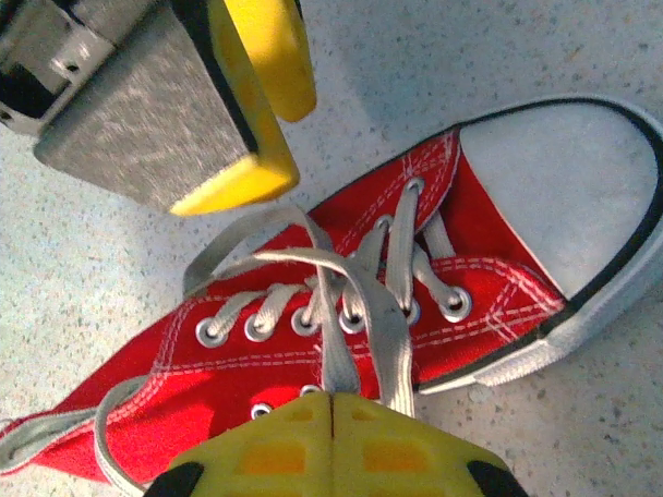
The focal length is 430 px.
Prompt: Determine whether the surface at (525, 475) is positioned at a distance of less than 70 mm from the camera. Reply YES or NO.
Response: NO

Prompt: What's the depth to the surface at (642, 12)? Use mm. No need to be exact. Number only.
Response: 168

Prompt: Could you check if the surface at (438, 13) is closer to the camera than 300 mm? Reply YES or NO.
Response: YES

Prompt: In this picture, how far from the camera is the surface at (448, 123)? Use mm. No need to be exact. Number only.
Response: 191

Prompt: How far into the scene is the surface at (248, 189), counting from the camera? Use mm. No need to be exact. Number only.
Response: 119

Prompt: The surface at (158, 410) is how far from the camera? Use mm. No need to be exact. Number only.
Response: 142

